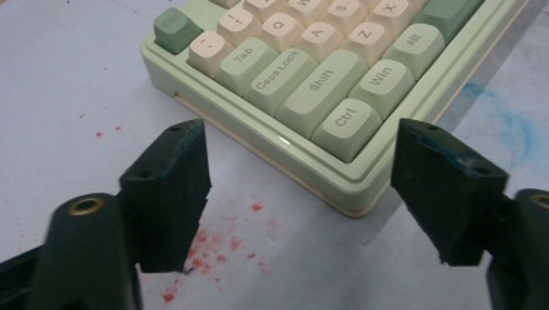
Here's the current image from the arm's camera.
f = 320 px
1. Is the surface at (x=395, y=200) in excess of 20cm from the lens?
No
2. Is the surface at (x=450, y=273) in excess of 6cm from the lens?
Yes
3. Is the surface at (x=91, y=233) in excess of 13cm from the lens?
No
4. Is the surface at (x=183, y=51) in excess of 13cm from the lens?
Yes
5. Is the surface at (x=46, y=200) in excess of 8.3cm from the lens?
Yes
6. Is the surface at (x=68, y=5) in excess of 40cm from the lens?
No
